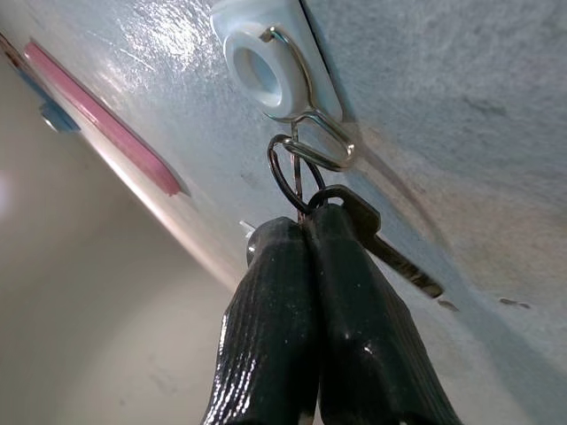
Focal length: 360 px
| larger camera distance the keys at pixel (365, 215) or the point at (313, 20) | The keys at pixel (365, 215) |
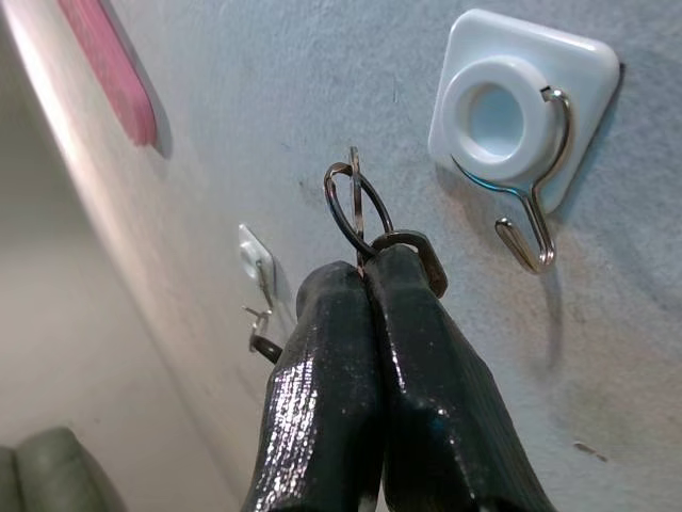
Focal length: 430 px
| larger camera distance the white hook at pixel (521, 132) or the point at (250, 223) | The point at (250, 223) |
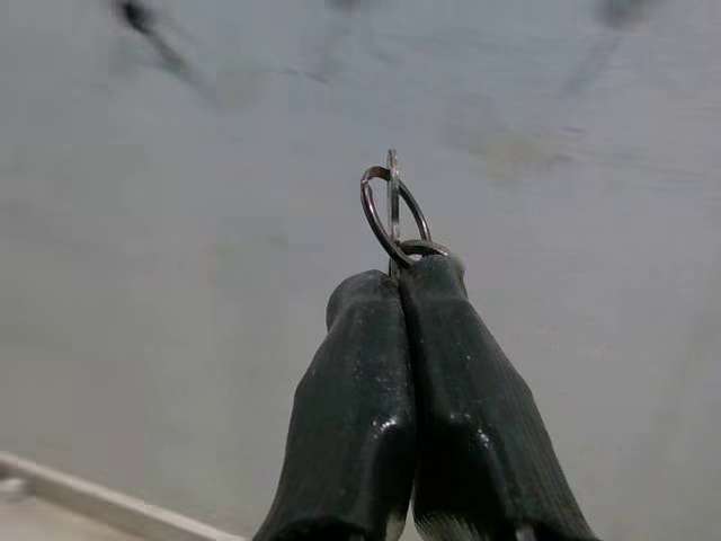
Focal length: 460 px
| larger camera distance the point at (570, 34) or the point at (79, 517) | The point at (79, 517) |
